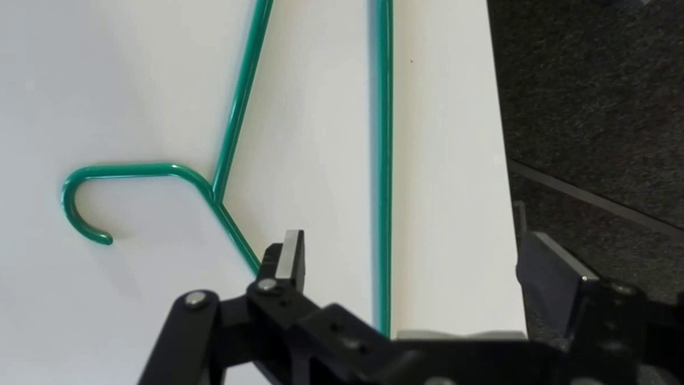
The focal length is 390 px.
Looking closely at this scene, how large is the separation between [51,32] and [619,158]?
1187 mm

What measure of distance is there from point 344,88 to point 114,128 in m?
0.155

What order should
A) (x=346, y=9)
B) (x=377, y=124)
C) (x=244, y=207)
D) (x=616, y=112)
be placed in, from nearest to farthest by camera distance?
(x=346, y=9), (x=377, y=124), (x=244, y=207), (x=616, y=112)

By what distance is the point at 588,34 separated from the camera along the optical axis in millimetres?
911

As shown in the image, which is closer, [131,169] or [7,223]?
[131,169]

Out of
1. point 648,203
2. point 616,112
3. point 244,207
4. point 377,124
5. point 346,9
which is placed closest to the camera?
point 346,9

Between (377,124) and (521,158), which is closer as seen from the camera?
(377,124)

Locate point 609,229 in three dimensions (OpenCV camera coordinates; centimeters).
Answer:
(74.1, 10.3, 110.9)

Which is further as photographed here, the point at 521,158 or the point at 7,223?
the point at 521,158

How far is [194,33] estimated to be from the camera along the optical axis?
232mm

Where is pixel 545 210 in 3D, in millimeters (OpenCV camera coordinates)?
(555, 48, 1090)

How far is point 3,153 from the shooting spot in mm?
267

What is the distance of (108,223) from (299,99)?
0.567 feet

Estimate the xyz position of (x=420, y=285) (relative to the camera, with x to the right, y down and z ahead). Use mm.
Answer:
(59, 70, 297)

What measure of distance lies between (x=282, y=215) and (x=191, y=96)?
0.099m

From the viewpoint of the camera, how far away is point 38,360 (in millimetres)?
347

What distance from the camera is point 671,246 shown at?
1.124 meters

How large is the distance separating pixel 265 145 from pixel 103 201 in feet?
0.425

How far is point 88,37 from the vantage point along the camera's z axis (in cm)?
23.5

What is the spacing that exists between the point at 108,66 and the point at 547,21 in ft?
3.110

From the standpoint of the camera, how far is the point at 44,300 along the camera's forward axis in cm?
31.9

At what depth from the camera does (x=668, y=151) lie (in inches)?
40.00

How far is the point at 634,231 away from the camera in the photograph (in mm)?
1108
